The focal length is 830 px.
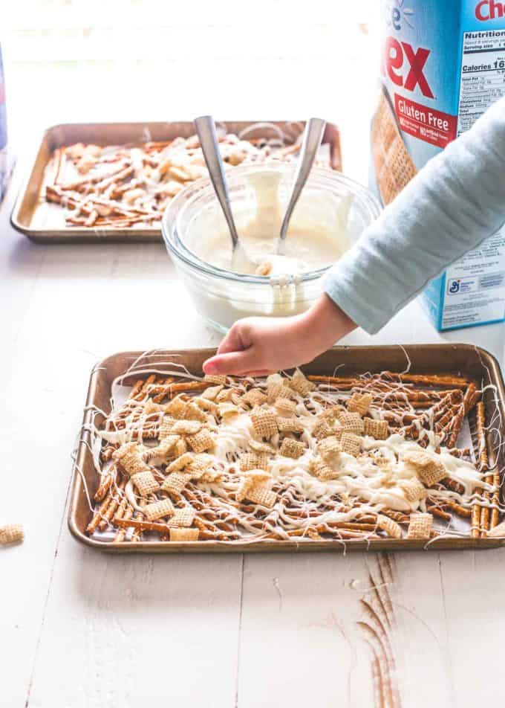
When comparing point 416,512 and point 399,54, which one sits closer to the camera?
point 416,512

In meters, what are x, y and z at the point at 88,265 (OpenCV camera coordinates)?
(-0.22, -0.12, 1.09)

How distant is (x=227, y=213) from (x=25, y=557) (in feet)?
1.47

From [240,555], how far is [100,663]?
144 millimetres

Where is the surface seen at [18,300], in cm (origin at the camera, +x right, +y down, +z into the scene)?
(-29, -7, 104)

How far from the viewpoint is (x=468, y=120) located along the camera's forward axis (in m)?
0.80

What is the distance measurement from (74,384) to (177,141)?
1.75 feet

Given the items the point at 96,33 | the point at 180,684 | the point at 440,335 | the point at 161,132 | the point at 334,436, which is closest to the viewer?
the point at 180,684

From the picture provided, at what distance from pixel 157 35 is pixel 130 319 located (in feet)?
2.69

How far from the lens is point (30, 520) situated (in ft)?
2.51

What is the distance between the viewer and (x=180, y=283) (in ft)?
3.48

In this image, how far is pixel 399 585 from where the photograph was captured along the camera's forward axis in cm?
69

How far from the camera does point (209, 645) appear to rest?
654mm

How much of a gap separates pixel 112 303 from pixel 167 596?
45 cm

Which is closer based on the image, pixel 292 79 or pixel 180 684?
pixel 180 684

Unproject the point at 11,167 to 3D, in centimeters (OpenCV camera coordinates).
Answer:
(-37, -28, 127)

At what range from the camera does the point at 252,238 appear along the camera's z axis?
1.04m

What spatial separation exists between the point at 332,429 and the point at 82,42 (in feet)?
3.67

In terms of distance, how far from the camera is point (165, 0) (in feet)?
5.05

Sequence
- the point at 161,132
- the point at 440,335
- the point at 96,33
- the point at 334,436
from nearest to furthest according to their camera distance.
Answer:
the point at 334,436 < the point at 440,335 < the point at 161,132 < the point at 96,33

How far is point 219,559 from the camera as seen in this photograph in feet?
2.34

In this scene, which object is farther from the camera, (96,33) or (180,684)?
(96,33)

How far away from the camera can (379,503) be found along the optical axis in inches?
28.5
